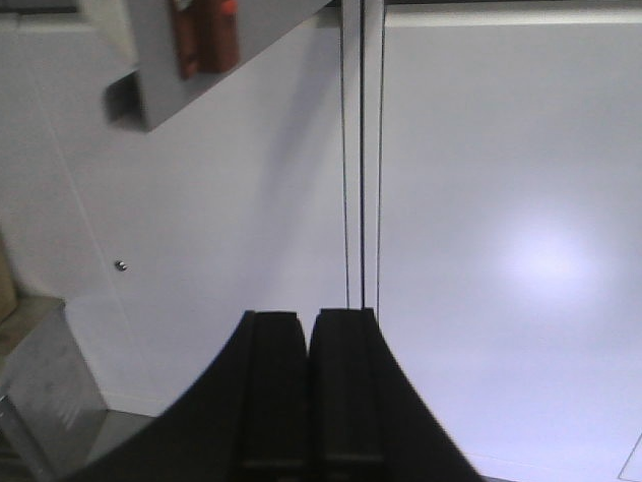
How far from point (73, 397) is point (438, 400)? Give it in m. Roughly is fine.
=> 0.67
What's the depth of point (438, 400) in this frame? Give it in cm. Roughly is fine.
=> 90
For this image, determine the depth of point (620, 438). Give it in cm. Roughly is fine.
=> 86
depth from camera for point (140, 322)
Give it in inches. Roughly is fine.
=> 36
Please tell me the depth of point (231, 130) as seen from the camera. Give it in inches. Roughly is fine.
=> 26
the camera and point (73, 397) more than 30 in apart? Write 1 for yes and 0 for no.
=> 1
